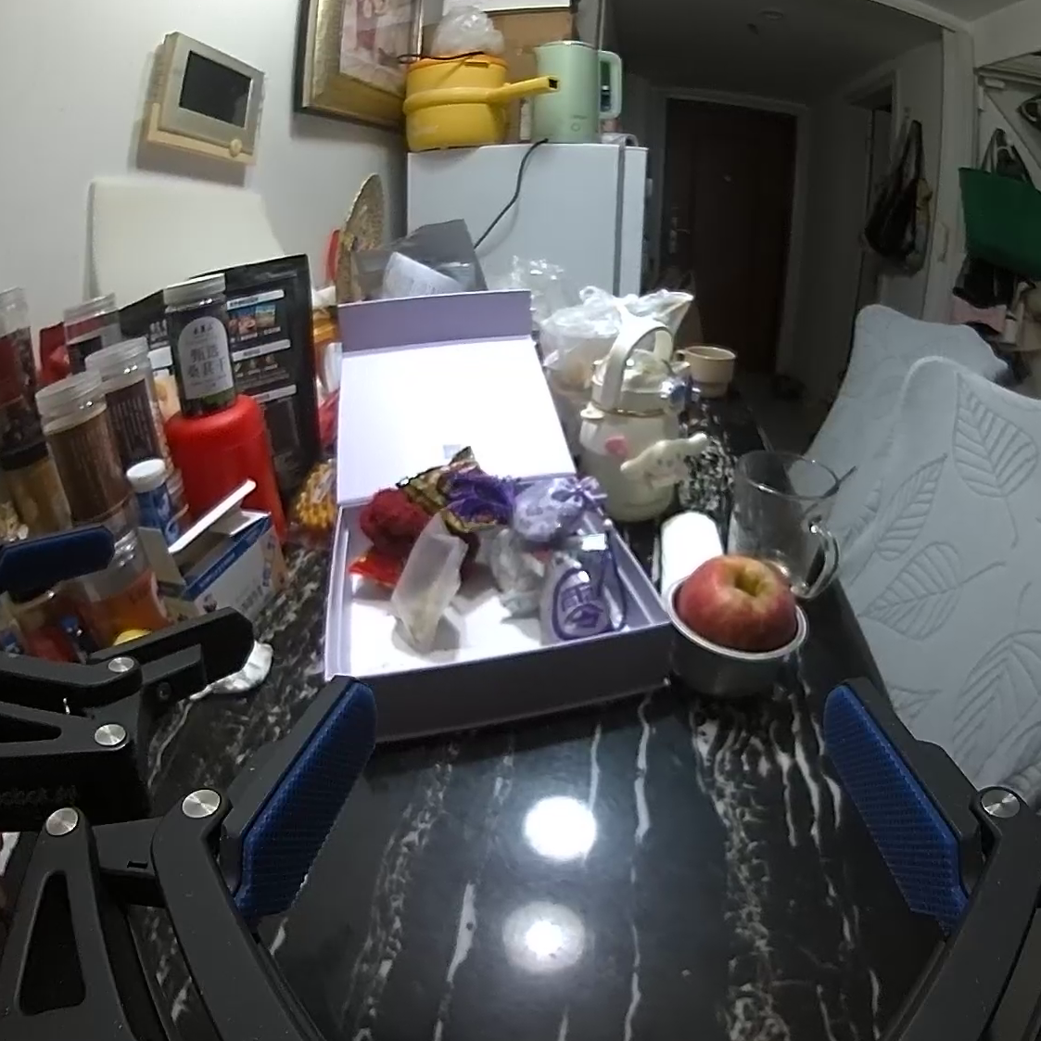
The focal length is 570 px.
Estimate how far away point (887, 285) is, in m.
2.172
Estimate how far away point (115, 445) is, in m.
0.314
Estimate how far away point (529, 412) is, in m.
0.575
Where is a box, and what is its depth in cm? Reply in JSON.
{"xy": [223, 562], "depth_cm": 37.3}
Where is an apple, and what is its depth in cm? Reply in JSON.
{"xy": [739, 603], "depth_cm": 34.0}
